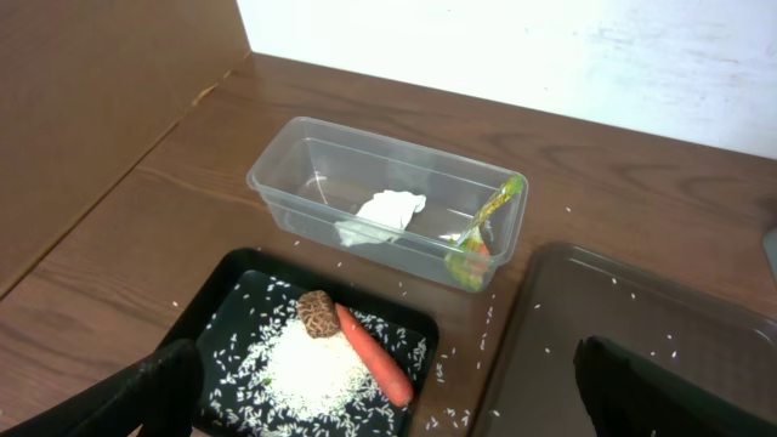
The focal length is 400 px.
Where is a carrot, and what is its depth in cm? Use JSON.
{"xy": [390, 376], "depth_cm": 39.7}
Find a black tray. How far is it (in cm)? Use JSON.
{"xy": [247, 267], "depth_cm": 49.2}
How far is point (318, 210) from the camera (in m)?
0.444
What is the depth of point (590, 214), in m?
0.551
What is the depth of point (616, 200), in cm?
56.3
